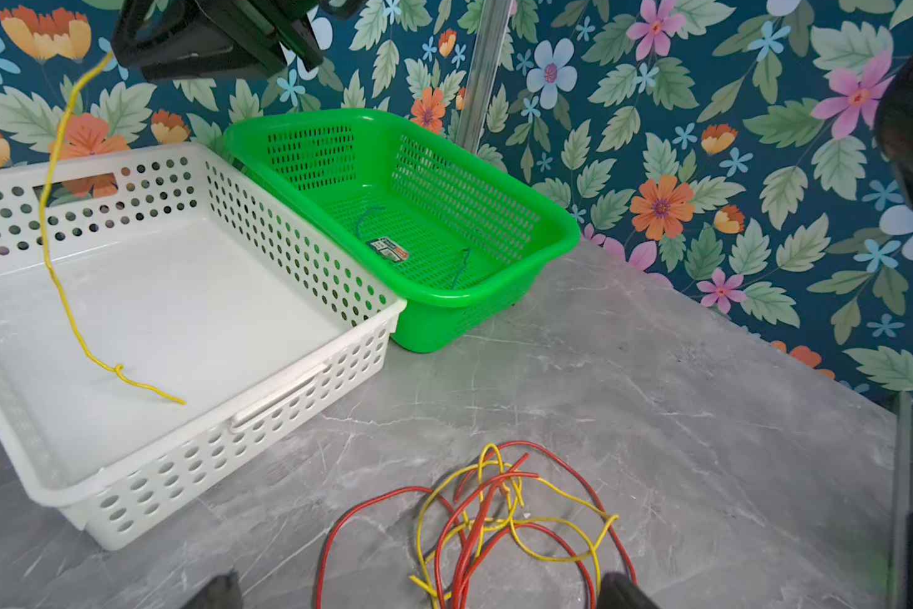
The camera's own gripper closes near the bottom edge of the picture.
Question: Forward distance along the gripper's axis, fingertips to the white basket seen at column 236, row 312? Roughly is fine.
Answer: 33 centimetres.

Question: Looking at the image, how far left or right of the fingertips is the white basket seen at column 236, row 312? Roughly is fine.
Answer: Left by 19 centimetres.

